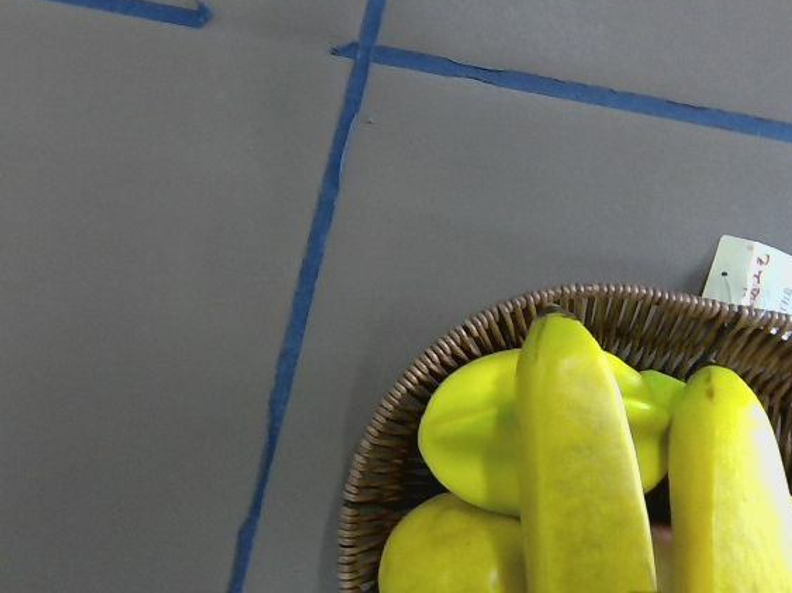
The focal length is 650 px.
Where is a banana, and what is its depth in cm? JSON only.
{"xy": [587, 530], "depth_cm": 20.8}
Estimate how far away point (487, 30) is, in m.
0.347
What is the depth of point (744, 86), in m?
0.337
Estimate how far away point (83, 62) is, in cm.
35.7
